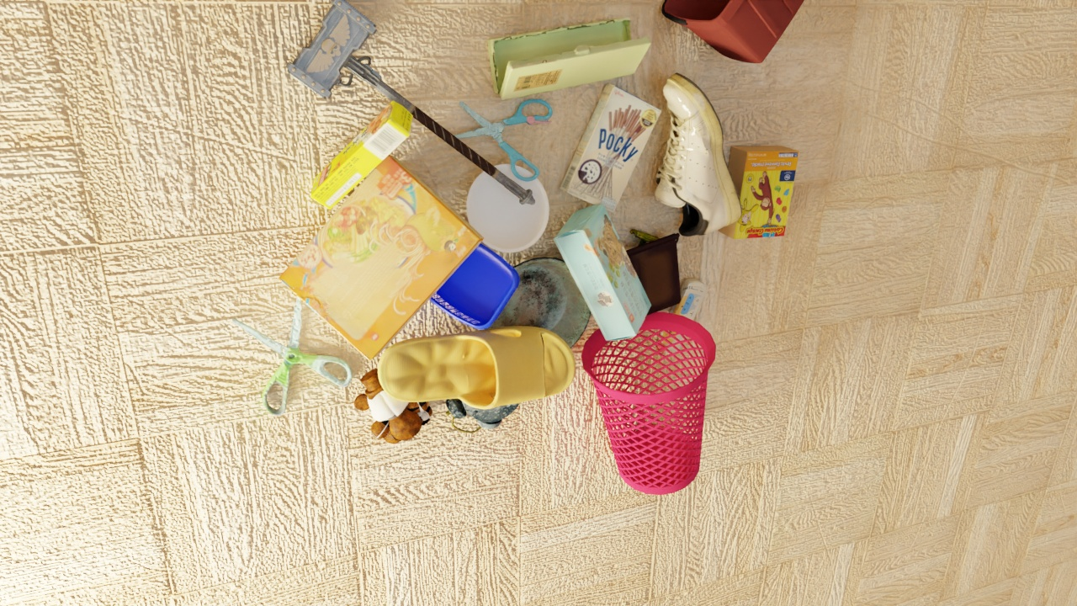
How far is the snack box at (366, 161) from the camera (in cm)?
87.0
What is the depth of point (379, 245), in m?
0.88
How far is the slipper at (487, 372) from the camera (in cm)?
99.2
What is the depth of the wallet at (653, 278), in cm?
110.4
